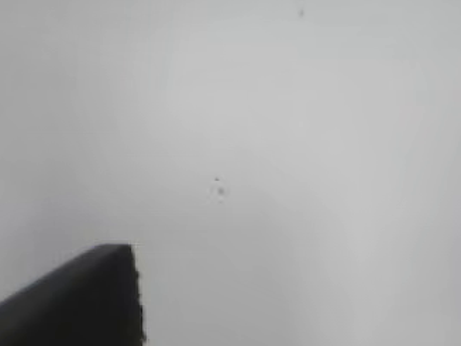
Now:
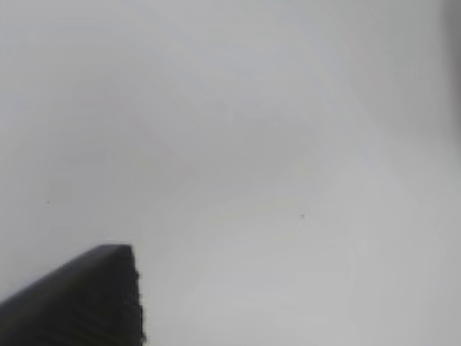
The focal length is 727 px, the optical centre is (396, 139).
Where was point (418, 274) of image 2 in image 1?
[439, 81]
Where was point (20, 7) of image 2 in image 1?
out of view
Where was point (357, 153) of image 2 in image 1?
out of view
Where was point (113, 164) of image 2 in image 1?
out of view
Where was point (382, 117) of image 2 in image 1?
out of view
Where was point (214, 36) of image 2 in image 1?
out of view
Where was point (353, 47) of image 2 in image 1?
out of view
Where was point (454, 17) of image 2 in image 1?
out of view
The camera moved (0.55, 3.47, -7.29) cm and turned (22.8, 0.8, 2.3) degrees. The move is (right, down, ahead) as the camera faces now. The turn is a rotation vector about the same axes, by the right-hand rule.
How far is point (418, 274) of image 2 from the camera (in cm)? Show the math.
In image 1: (439, 81)
Lens distortion: small
Corrected for the turn = (439, 81) rotated by (-22.8, -0.8, -2.3) degrees = (434, 377)
Shift in y = 377 - 274 = 103 px
Pixels from centre = 377 - 139 = 238 px
Depth = (focal length * move down - pixels from centre * move ahead) / shift = (727 * 3.47 - 238 * (-7.29)) / 103 = (2522.69 - (-1735.02)) / 103 = 4257.71 / 103 = 41.3 cm
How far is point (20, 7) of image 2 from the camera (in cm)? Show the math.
In image 1: out of view, so can't triangulate
Estimated depth ≈ 52.0 cm
